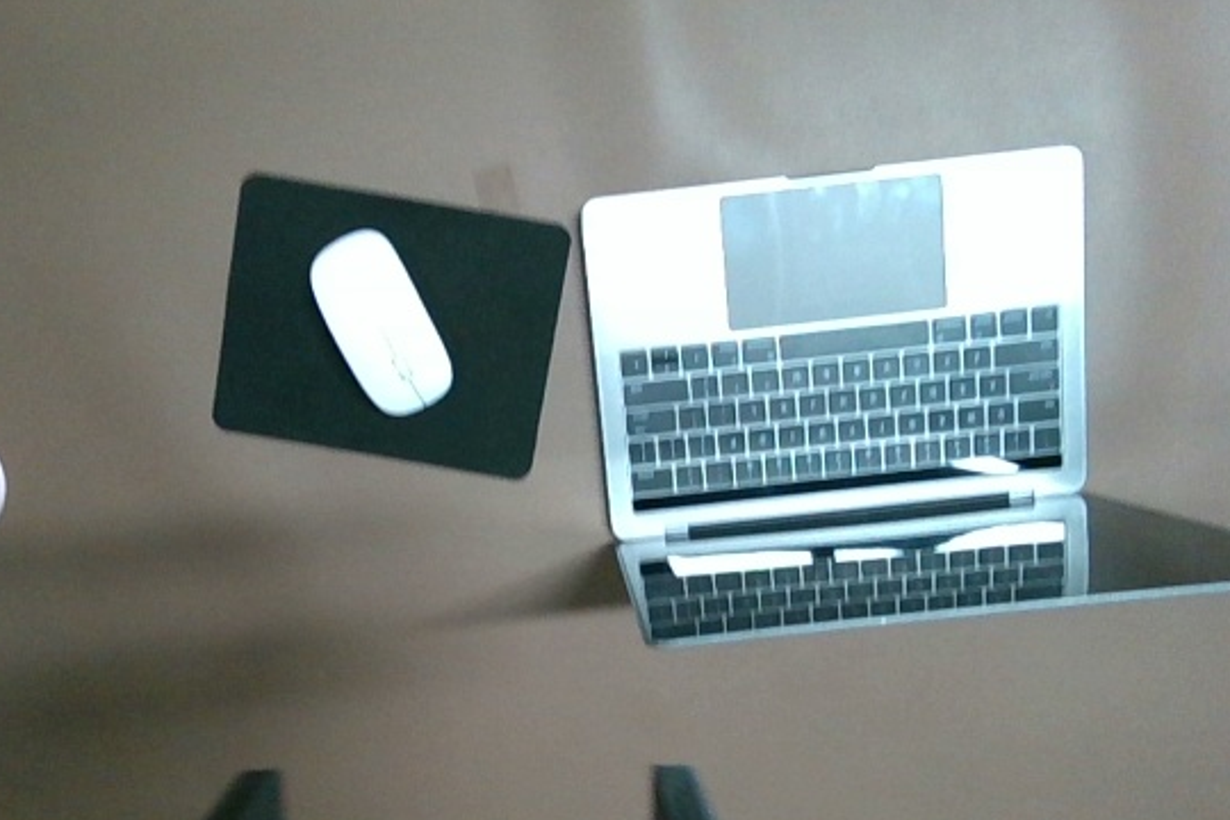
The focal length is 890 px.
> With the gripper opened to 15 cm, will the laptop fit between the fingers? Return JSON.
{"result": false}
> Camera-to-laptop range in cm? Return JSON.
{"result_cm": 54.5}
